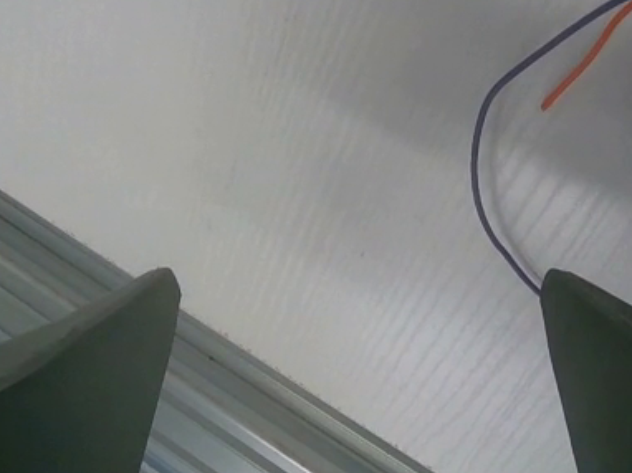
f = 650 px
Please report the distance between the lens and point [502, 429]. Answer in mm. 234 mm
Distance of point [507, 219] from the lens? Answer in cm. 19.8 cm
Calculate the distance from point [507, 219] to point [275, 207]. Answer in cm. 8.3 cm
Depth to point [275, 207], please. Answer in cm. 23.7 cm
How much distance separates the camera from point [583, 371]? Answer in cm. 12.3 cm
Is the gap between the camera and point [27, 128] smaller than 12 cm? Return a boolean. false
